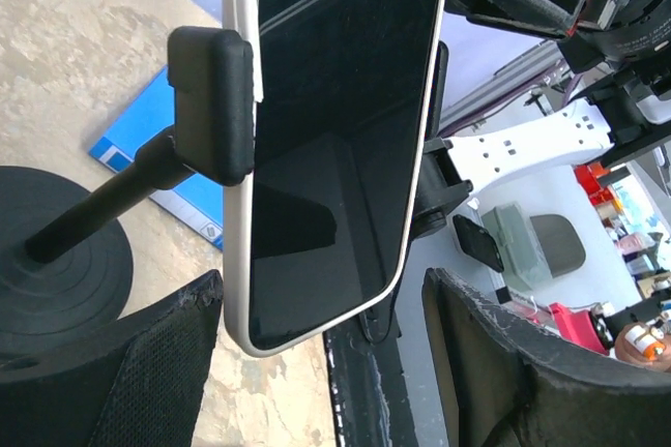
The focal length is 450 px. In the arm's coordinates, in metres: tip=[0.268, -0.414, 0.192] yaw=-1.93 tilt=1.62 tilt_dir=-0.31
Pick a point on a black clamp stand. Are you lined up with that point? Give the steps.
Black clamp stand: at (20, 270)
Where the gripper would land if it went straight down: (331, 278)
Error right in the picture ≈ -0.065 m
Error up in the picture ≈ 0.051 m
Picture right, in the arm's axes = (cos(yaw), sin(yaw)) = (cos(-1.93), sin(-1.93)) = (-0.352, -0.936)
Picture up, in the arm's axes = (-sin(yaw), cos(yaw)) = (0.936, -0.352)
Move = error right × picture right + error up × picture up = -0.065 × (-0.352, -0.936) + 0.051 × (0.936, -0.352) = (0.071, 0.043) m
Target = tip + move = (0.268, -0.414) + (0.071, 0.043) = (0.339, -0.371) m
Distance to move = √(0.071² + 0.043²) = 0.083 m
Lined up (within 0.02 m)? 0.083 ≥ 0.02, so no
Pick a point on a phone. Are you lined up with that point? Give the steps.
Phone: at (319, 209)
Where the gripper would land if it went straight down: (331, 278)
Error right in the picture ≈ -0.021 m
Error up in the picture ≈ 0.007 m
Picture right, in the arm's axes = (cos(yaw), sin(yaw)) = (cos(-1.93), sin(-1.93)) = (-0.352, -0.936)
Picture up, in the arm's axes = (-sin(yaw), cos(yaw)) = (0.936, -0.352)
Move = error right × picture right + error up × picture up = -0.021 × (-0.352, -0.936) + 0.007 × (0.936, -0.352) = (0.014, 0.017) m
Target = tip + move = (0.268, -0.414) + (0.014, 0.017) = (0.282, -0.397) m
Distance to move = √(0.014² + 0.017²) = 0.022 m
Lined up (within 0.02 m)? 0.022 ≥ 0.02, so no
